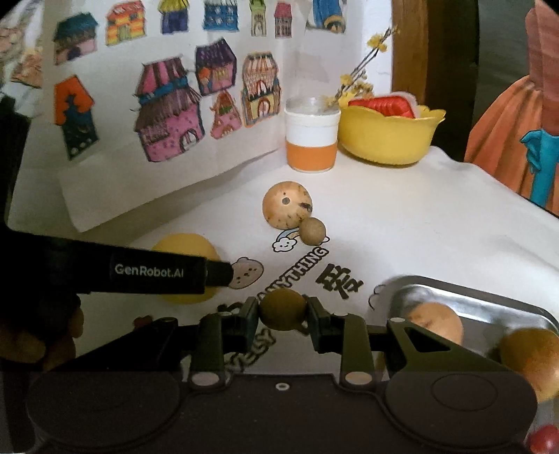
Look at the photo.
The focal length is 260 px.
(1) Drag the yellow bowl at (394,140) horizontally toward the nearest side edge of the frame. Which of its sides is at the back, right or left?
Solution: left
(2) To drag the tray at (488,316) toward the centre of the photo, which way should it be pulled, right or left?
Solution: left
